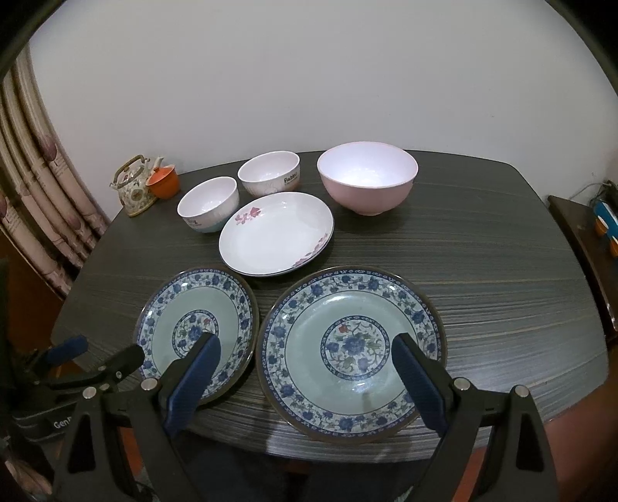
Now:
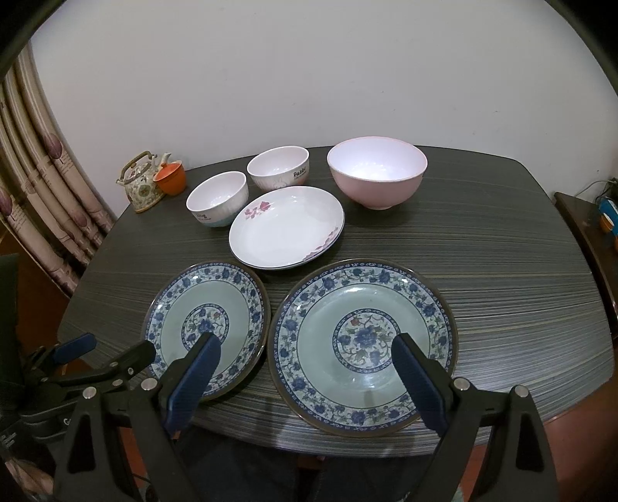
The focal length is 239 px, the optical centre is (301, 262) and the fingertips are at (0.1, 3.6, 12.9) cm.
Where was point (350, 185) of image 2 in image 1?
[340, 191]
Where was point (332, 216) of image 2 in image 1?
[322, 222]
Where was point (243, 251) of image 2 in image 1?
[233, 258]
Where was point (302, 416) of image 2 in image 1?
[290, 422]
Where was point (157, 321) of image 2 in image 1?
[148, 327]
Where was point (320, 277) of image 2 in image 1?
[309, 284]
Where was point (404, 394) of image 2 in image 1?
[392, 401]
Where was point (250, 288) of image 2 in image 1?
[240, 294]
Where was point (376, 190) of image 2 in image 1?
[366, 196]
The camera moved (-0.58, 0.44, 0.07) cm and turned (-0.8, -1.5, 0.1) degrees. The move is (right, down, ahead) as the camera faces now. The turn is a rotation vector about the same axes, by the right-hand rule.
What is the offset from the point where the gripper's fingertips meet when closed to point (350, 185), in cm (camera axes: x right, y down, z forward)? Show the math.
Match in image 1: (340, 191)
Lens distortion: small
Without the rotation = (340, 191) rotated by (0.8, 1.5, -0.1) degrees = (347, 187)
Shift in x = 347 − 350 = -3 px, too small to triangulate
Depth ≈ 29.8 cm
Right of the camera ≈ 6.4 cm
Down from the camera ≈ -10.2 cm
From the fingertips = (right, down, depth) − fingertips = (6.4, -10.2, 29.8) − (0.1, 3.6, 12.9) = (6.3, -13.8, 16.9) cm
Between the fingers? no
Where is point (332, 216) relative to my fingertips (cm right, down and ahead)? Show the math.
Match in image 1: (322, 222)
Lens distortion: small
Without the rotation = (322, 222) rotated by (0.8, 1.5, -0.1) degrees = (328, 218)
Shift in x = 328 − 332 = -4 px, too small to triangulate
Depth ≈ 33.5 cm
Right of the camera = (x − centre x) × depth / focal length = (332 − 301) × 33.5 / 239 = 4.3 cm
Down from the camera = (y − centre y) × depth / focal length = (216 − 262) × 33.5 / 239 = -6.4 cm
From the fingertips = (right, down, depth) − fingertips = (4.3, -6.4, 33.5) − (0.1, 3.6, 12.9) = (4.2, -10.0, 20.6) cm
Between the fingers? no
